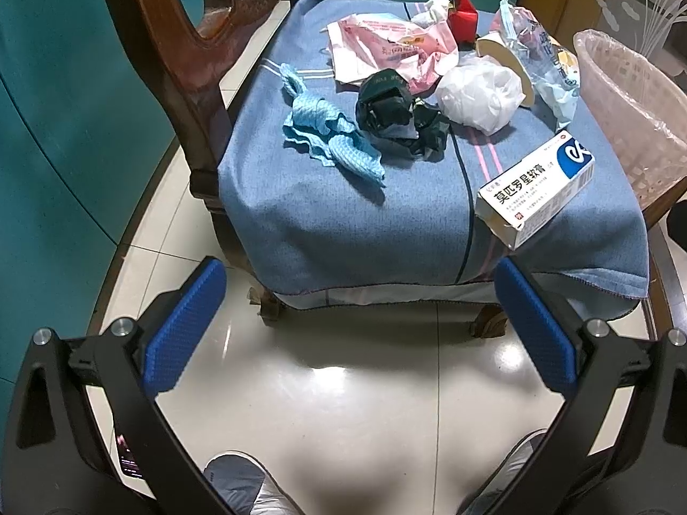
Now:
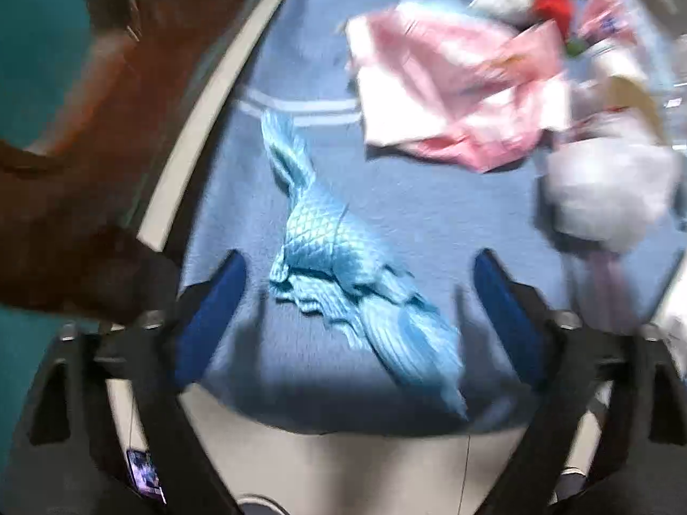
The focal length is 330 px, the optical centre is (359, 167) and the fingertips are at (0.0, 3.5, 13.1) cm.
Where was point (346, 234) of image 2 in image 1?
[322, 104]
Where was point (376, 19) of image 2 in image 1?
[342, 21]
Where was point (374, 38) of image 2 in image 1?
[341, 31]
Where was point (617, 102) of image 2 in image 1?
[482, 53]
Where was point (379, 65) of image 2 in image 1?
[344, 46]
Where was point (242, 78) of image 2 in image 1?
[264, 55]
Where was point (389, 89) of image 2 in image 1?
[349, 56]
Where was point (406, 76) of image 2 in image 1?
[358, 50]
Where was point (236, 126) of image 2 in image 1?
[262, 75]
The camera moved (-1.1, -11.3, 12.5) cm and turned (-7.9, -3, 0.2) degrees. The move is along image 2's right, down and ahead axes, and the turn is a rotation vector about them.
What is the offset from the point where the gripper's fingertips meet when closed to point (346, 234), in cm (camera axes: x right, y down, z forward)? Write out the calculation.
Match in image 1: (322, 104)
Lens distortion: small
Corrected for the turn = (322, 104) rotated by (7.9, 3, -0.2) degrees = (338, 56)
Shift in y = 56 - 234 = -178 px
Pixels from centre = 56 - 167 = -111 px
Depth = (focal length * move down - pixels from centre * move ahead) / shift = (330 * (-11.3) - (-111) * 12.5) / (-178) = (-3729 - (-1387.5)) / (-178) = -2341.5 / (-178) = 13.2 cm
Right of the camera = (x - centre x) * depth / focal length = (346 - 359) * 13.2 / 330 = -0.5 cm
Down from the camera = (y - centre y) * depth / focal length = (234 - 167) * 13.2 / 330 = 2.7 cm
Offset = (right, down, depth) - fingertips = (-0.5, 2.7, 13.2) - (0.0, 3.5, 13.1) = (-0.5, -0.8, 0.1) cm
Would closing now pinch that exact spot? yes
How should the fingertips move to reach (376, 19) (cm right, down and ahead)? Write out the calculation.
Match in image 1: (342, 21)
Lens distortion: too large to triangulate
Estimated depth ≈ 17.0 cm
Right of the camera ≈ 1.0 cm
Down from the camera ≈ -8.3 cm
Offset = (right, down, depth) - fingertips = (1.0, -8.3, 17.0) - (0.0, 3.5, 13.1) = (1.0, -11.8, 3.9) cm
Would closing now pinch that exact spot? no
